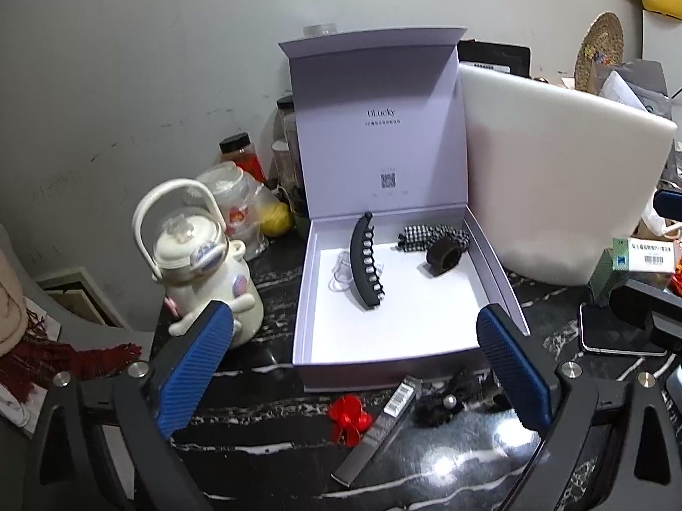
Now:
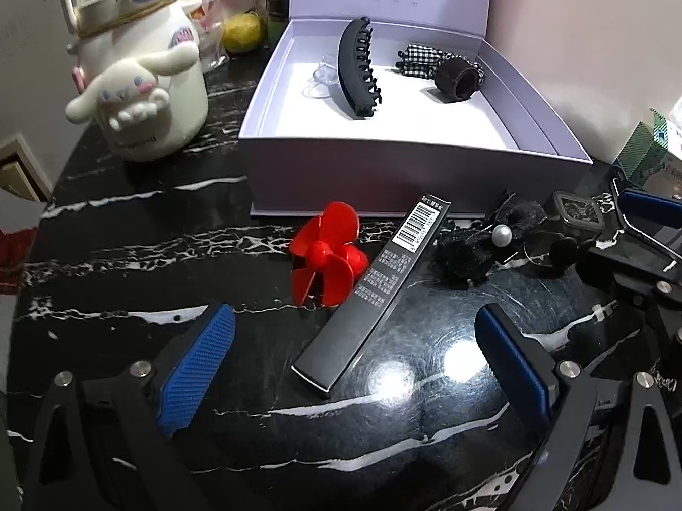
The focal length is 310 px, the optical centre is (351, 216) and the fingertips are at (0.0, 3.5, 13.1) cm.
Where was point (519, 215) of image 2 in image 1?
[463, 388]
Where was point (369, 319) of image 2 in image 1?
[370, 452]
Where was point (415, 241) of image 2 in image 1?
[396, 410]
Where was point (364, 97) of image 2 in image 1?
[371, 297]
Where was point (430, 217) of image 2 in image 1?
[407, 394]
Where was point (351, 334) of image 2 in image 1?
[360, 460]
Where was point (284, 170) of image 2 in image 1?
[321, 374]
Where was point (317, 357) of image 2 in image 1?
[343, 470]
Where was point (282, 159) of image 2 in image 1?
[319, 370]
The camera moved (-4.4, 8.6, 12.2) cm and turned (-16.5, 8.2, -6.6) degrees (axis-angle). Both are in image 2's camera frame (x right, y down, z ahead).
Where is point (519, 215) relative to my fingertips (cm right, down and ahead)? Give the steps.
Match in image 1: (463, 388)
Lens distortion: noticeable, but triangulation still works here
Corrected for the turn = (463, 388) rotated by (16.5, -8.2, 6.6) degrees = (393, 289)
Parallax in x = 393 − 519 = -126 px
Pixels from centre = 393 − 351 = 42 px
Depth = (focal length × move right − pixels from centre × move ahead) ÷ parallax = (310 × (-4.4) − 42 × 12.2) ÷ (-126) = (-1364 − 512.4) ÷ (-126) = -1876.4 ÷ (-126) = 14.9 cm
Right of the camera ≈ 9.0 cm
Down from the camera ≈ -0.1 cm
Offset = (right, down, depth) − fingertips = (9.0, -0.1, 14.9) − (0.0, 3.5, 13.1) = (9.0, -3.6, 1.8) cm
Between the fingers? no
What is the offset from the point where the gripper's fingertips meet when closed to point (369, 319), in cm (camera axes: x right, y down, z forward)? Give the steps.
Match in image 1: (370, 452)
Lens distortion: noticeable, but triangulation still works here
Corrected for the turn = (370, 452) rotated by (16.5, -8.2, 6.6) degrees = (307, 333)
Parallax in x = 307 − 369 = -62 px
Pixels from centre = 307 − 351 = -44 px
Depth = (focal length × move right − pixels from centre × move ahead) ÷ parallax = (310 × (-4.4) − (-44) × 12.2) ÷ (-62) = (-1364 − (-536.8)) ÷ (-62) = -827.2 ÷ (-62) = 13.3 cm
Right of the camera ≈ 0.8 cm
Down from the camera ≈ 4.6 cm
Offset = (right, down, depth) − fingertips = (0.8, 4.6, 13.3) − (0.0, 3.5, 13.1) = (0.8, 1.1, 0.2) cm
Between the fingers? maybe
